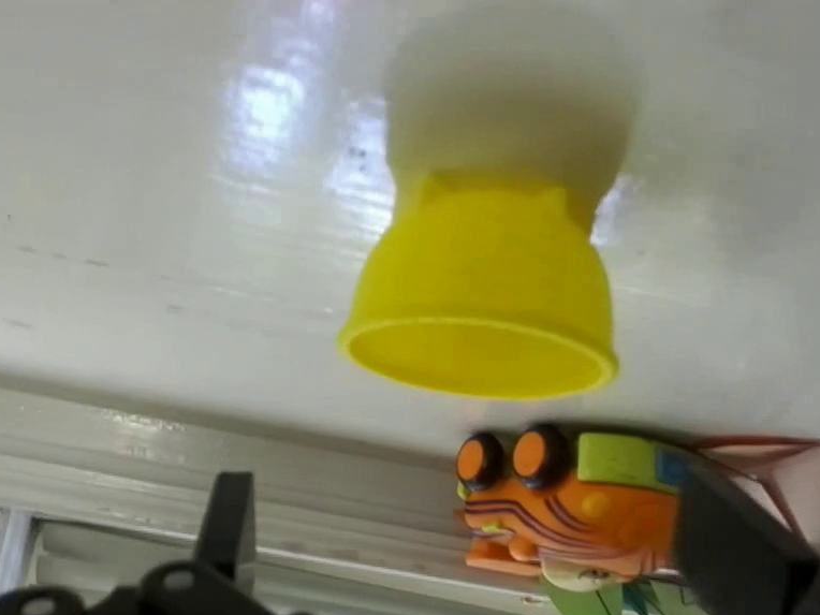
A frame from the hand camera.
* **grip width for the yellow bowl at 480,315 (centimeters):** 5.0
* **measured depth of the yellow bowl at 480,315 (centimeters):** 14.4
